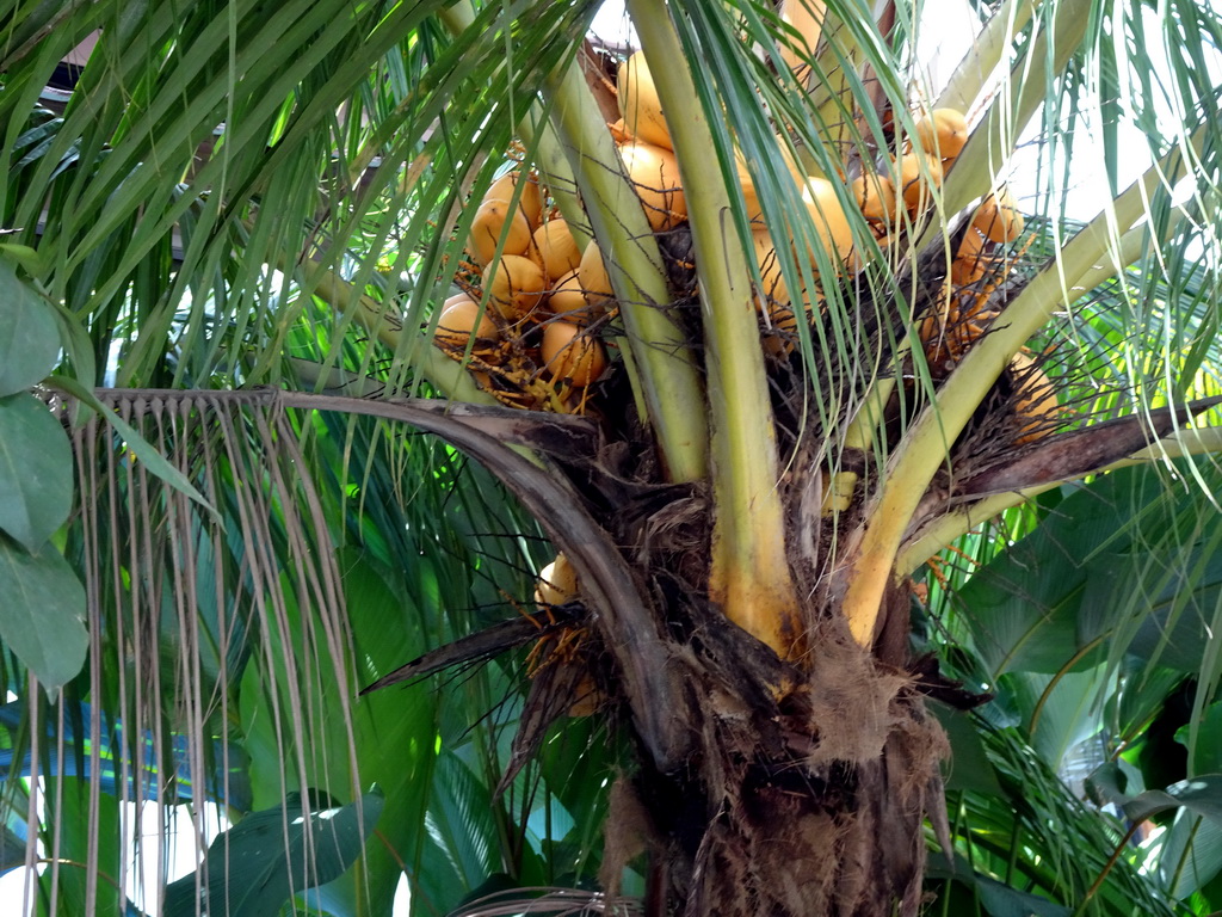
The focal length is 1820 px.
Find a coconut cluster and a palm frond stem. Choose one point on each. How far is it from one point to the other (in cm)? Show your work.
Coconut cluster: pixel (572, 293), depth ≈ 395.3 cm
Palm frond stem: pixel (976, 386), depth ≈ 376.7 cm
Offset in the image plane ≈ 86.6 cm
Depth offset = 395.3 - 376.7 = 18.6 cm
Total distance = √(offset in the image plane² + depth offset²) = √(86.6² + 18.6²) = 88.6 cm
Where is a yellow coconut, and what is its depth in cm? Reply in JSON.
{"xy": [642, 103], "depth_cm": 392.0}
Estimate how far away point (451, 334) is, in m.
3.990
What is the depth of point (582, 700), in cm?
410.2
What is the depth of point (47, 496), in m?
2.386
